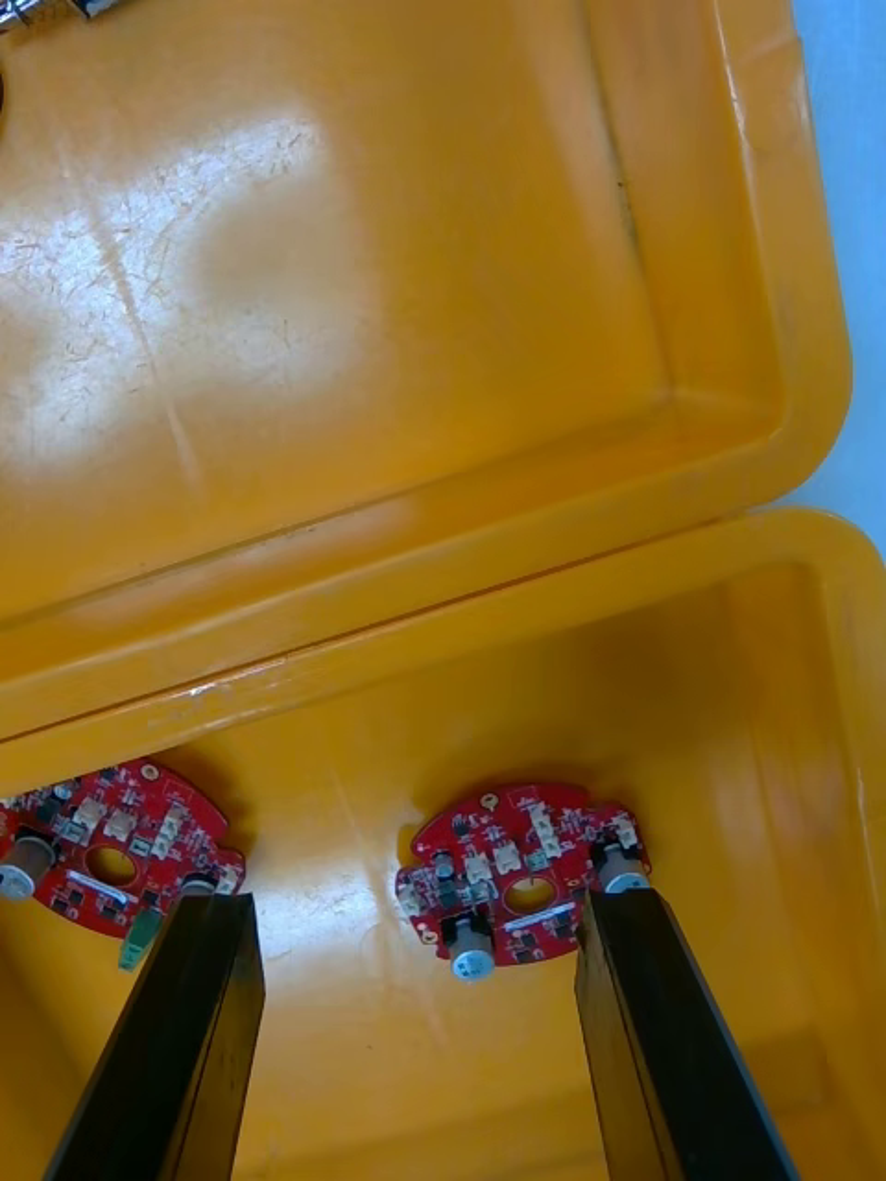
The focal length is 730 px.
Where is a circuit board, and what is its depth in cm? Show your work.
Location: (519, 875)
Endpoints: (400, 908), (642, 839)
Span in pixels = sqrt((642 - 400)**2 + (908 - 839)**2) = 252 px
Actual span ~ 9.0 cm
Distance = focal length * actual span / span in pixels = 730 * 9.0 / 252 = 26.1 cm
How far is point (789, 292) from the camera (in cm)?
15.8
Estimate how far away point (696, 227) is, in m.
0.178
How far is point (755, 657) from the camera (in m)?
0.235
